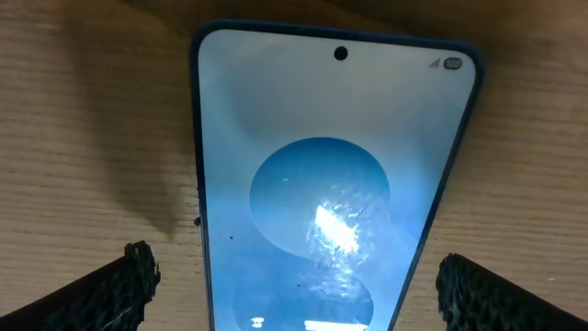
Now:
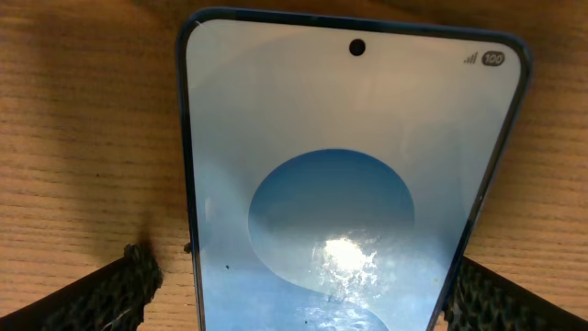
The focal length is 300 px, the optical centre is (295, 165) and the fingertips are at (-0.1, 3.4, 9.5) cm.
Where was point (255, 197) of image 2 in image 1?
[255, 178]
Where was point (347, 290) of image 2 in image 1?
[333, 257]
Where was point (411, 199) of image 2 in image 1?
[386, 180]
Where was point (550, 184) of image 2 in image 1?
[505, 167]
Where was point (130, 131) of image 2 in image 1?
[145, 122]
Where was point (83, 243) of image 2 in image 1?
[103, 218]
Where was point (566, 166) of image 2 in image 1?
[518, 152]
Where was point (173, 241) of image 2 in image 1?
[182, 217]
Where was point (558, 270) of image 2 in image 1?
[512, 240]
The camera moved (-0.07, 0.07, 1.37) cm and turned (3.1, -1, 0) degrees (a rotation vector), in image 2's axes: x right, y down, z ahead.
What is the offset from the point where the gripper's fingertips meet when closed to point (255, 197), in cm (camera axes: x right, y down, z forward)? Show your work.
In image 1: (255, 178)
Lens distortion: small
Without the rotation = (255, 178) rotated by (-3.1, 1, 0) degrees = (260, 194)
Disparity in x = 260 - 255 = 5 px, too small to triangulate
Depth by eye ~ 7.9 cm
Right of the camera = (x - centre x) * depth / focal length = (255 - 295) * 7.9 / 300 = -1.1 cm
Down from the camera = (y - centre y) * depth / focal length = (197 - 165) * 7.9 / 300 = 0.8 cm
Offset = (right, down, depth) - fingertips = (-1.1, 0.8, 7.9) - (-0.1, 3.4, 9.5) = (-1.0, -2.6, -1.6) cm
Between the fingers? no
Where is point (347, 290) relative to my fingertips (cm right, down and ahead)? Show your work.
In image 1: (333, 257)
Lens distortion: small
Without the rotation = (333, 257) rotated by (-3.1, 1, 0) degrees = (339, 275)
Disparity in y = 275 - 290 = -15 px
Pixels from centre = 275 - 165 = 110 px
Depth = (focal length * move down - pixels from centre * move ahead) / disparity = (300 * 0.07 - 110 * 1.37) / (-15) = (21 - 150.7) / (-15) = -129.7 / (-15) = 8.6 cm
Right of the camera = (x - centre x) * depth / focal length = (347 - 295) * 8.6 / 300 = 1.5 cm
Down from the camera = (y - centre y) * depth / focal length = (290 - 165) * 8.6 / 300 = 3.6 cm
Offset = (right, down, depth) - fingertips = (1.5, 3.6, 8.6) - (-0.1, 3.4, 9.5) = (1.6, 0.2, -0.9) cm
Between the fingers? yes
